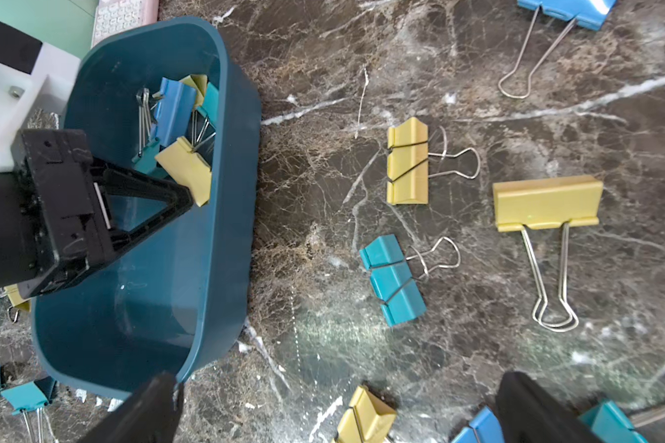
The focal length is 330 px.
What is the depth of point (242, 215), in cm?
24.1
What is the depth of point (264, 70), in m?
0.291
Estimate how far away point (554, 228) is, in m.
0.194
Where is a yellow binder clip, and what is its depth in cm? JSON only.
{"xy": [540, 204], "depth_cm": 18.8}
